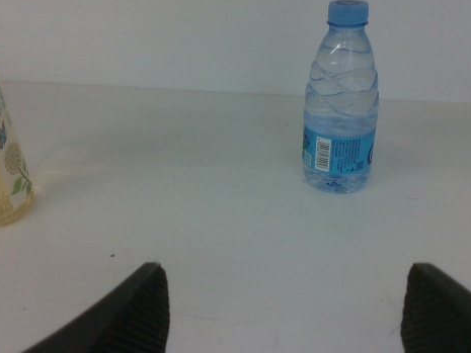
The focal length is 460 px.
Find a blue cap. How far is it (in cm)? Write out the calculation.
Pixel: (346, 10)
Edge pixels: (328, 13), (368, 13)
Apparent size = 368 - 328 = 40 px
Physical size ≈ 3.0 cm
Distance = focal length × physical size / apparent size = 460 × 3.0 / 40 = 34.5 cm
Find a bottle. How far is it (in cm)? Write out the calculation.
Pixel: (341, 94)
Edge pixels: (306, 93), (378, 99)
Apparent size = √((378 - 306)² + (99 - 93)²) = 72 px
Physical size ≈ 6.1 cm
Distance = focal length × physical size / apparent size = 460 × 6.1 / 72 = 39.0 cm
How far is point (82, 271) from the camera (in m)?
0.34
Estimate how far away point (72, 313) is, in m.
0.30
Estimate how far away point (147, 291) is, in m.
0.10
